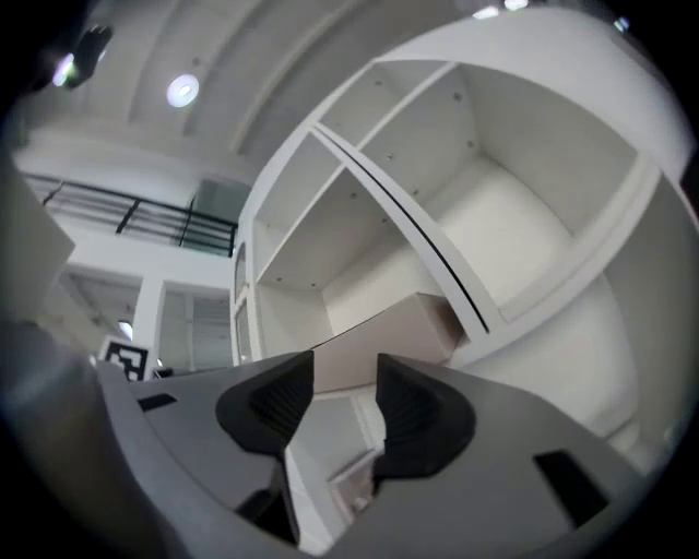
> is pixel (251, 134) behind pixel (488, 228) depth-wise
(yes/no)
yes
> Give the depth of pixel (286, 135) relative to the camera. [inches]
93.5 in
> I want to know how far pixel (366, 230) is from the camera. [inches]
16.9 in
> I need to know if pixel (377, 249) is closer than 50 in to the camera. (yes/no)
yes
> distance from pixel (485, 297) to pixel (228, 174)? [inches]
158.5 in
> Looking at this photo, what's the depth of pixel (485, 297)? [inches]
4.6 in
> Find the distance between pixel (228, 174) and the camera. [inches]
99.7 in
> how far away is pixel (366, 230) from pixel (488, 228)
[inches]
11.8 in
